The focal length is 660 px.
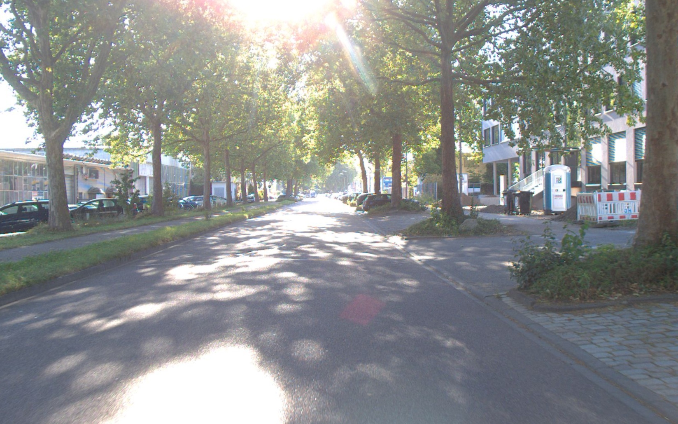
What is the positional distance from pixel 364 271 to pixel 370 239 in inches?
411

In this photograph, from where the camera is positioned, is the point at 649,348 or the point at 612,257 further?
the point at 612,257

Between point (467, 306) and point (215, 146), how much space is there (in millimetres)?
58899

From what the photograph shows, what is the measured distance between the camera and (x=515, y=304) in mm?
9234

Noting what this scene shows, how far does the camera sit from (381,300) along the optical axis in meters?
9.83

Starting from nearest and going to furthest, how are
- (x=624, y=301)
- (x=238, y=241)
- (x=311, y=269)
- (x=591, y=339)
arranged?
(x=591, y=339)
(x=624, y=301)
(x=311, y=269)
(x=238, y=241)

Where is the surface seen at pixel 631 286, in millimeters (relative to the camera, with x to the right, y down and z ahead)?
(3912, 947, 8908)

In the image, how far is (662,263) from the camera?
9.01m

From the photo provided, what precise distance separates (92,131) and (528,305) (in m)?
29.6

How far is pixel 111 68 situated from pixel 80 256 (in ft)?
59.8

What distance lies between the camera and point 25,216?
2966 centimetres

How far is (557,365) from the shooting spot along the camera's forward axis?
613 centimetres

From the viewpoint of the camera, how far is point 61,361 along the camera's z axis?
6.29 metres

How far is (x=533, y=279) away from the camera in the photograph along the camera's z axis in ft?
32.3

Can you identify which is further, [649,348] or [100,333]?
[100,333]

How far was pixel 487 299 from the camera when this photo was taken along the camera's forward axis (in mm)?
10036

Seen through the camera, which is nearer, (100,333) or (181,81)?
(100,333)

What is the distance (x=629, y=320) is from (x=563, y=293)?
1339 mm

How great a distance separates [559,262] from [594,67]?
1443 cm

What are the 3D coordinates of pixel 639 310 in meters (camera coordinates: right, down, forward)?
(3.69, 1.15, 8.19)

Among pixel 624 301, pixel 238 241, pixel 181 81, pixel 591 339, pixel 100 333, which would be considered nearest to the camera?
pixel 591 339

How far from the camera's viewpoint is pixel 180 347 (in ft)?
21.6

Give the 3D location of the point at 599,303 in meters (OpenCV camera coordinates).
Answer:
(3.32, 1.10, 8.48)
